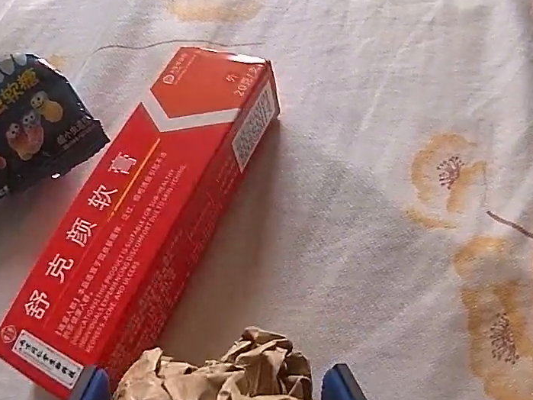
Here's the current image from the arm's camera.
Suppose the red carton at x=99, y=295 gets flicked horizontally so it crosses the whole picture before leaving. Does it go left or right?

Right

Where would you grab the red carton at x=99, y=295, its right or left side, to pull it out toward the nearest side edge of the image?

Left

